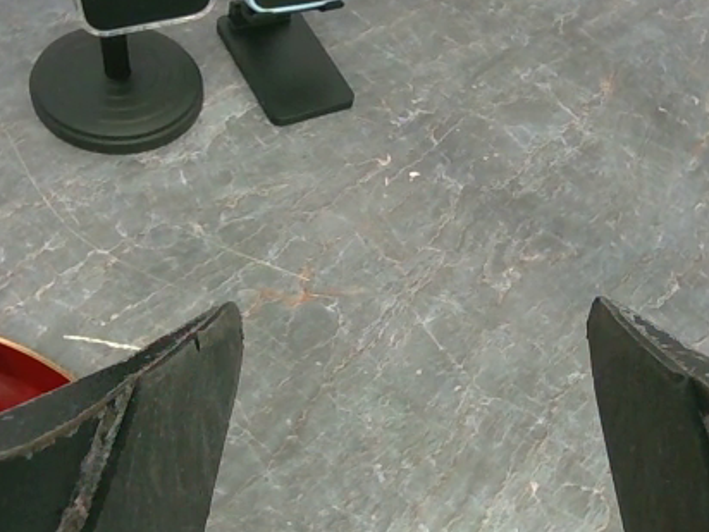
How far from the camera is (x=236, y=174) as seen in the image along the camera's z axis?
18.63 inches

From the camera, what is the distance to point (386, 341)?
43.0 centimetres

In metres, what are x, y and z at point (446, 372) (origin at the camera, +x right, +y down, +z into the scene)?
(0.059, 0.067, 0.426)

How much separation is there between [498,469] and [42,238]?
12.13 inches

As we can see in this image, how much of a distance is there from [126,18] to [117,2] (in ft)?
0.03

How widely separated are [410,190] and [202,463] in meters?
0.38

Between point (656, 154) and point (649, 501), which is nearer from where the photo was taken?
point (649, 501)

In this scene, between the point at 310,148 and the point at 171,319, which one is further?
the point at 310,148

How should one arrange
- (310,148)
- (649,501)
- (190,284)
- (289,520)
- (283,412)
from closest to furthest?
(649,501)
(289,520)
(283,412)
(190,284)
(310,148)

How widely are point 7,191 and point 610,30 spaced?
54.3 centimetres

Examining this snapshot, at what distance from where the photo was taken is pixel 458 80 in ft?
1.84

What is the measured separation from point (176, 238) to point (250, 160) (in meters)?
0.08

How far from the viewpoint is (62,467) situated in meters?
0.08

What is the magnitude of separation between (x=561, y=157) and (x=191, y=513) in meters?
0.48

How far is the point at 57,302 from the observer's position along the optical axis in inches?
16.06

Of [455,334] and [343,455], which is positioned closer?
[343,455]

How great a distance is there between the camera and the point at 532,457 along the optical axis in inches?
16.04

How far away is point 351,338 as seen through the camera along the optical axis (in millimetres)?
427

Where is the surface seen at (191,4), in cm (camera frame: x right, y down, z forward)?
(-9.2, -14.8, 38.5)

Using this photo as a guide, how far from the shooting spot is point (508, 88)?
22.35 inches

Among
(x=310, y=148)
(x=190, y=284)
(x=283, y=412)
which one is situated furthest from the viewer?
(x=310, y=148)

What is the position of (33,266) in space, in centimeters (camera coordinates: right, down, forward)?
(-18.8, 0.0, 41.6)

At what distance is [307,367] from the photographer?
413 mm
